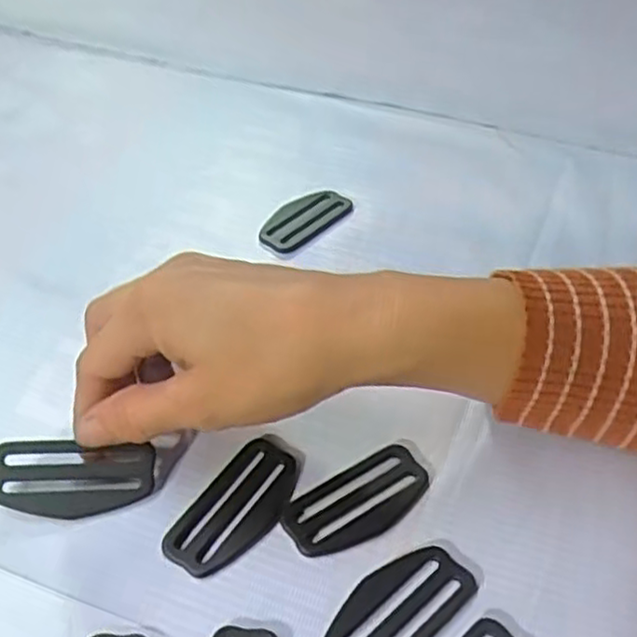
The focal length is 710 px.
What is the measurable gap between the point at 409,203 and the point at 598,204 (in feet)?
0.41

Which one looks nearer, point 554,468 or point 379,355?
point 379,355

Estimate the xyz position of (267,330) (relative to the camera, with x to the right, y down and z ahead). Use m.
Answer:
(-0.016, 0.004, 0.228)

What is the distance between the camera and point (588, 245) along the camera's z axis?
0.42 metres

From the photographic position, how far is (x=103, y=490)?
269 mm

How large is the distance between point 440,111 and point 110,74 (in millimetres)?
237

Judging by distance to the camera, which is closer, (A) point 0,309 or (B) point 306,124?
(A) point 0,309

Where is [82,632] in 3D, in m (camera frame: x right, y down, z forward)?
(-0.078, 0.104, 0.235)

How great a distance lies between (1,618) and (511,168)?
0.36m

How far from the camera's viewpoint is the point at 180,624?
238 millimetres

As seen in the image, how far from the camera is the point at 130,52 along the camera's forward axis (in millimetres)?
529

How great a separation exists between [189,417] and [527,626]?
0.441 ft

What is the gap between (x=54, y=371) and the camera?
1.030 ft

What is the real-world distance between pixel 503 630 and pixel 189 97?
15.57 inches

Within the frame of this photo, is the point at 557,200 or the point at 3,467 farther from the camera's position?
the point at 557,200

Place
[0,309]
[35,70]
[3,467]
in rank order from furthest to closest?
[35,70] > [0,309] > [3,467]

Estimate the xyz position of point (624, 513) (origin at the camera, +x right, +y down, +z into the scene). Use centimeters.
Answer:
(11.8, 7.5, 27.2)

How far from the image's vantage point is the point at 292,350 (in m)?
0.23

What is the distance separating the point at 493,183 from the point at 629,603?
25.9 centimetres

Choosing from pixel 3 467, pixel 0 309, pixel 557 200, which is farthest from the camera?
pixel 557 200

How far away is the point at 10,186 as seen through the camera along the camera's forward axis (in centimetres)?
41.7

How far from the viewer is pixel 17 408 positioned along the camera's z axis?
30.0cm

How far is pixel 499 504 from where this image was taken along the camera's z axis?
276 mm
